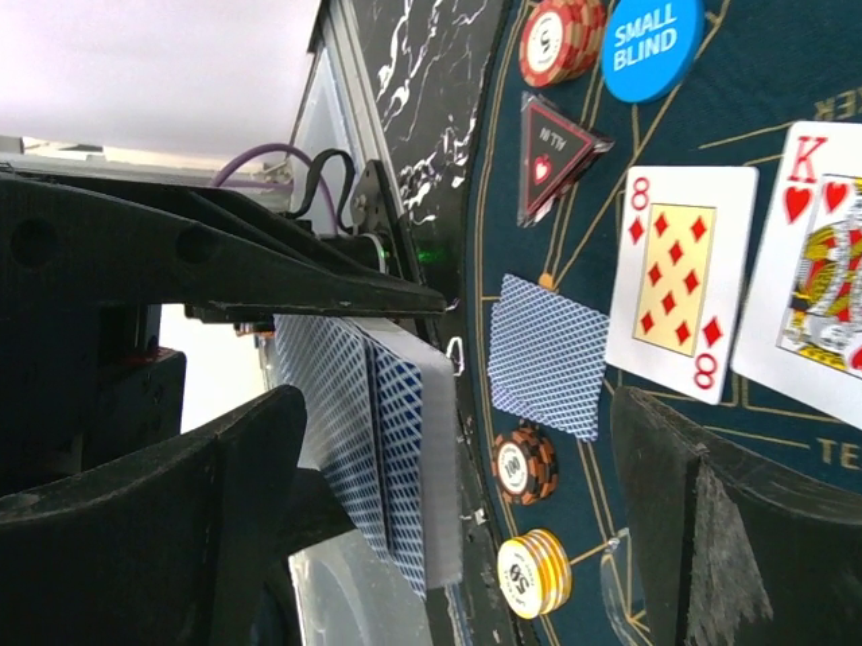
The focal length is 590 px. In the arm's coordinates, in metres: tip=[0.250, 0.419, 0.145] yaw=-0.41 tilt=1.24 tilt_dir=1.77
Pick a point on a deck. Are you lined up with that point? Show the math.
Deck: at (377, 444)
Spot straight below the gripper: (453, 398)
Gap right in the image ≈ -0.009 m
Gap up in the image ≈ -0.012 m
Image right, in the arm's axes = (cos(yaw), sin(yaw)) = (cos(-0.41), sin(-0.41)) = (0.917, -0.399)
Image up, in the arm's axes = (-sin(yaw), cos(yaw)) = (0.399, 0.917)
Move = gap right × image right + gap up × image up = -0.009 × (0.917, -0.399) + (-0.012) × (0.399, 0.917) = (-0.013, -0.007) m
Goal = tip + move = (0.250, 0.419) + (-0.013, -0.007) = (0.237, 0.412) m
Distance to move = √((-0.013)² + (-0.007)²) = 0.015 m
Lined up (within 0.02 m)? 0.015 < 0.02, so yes
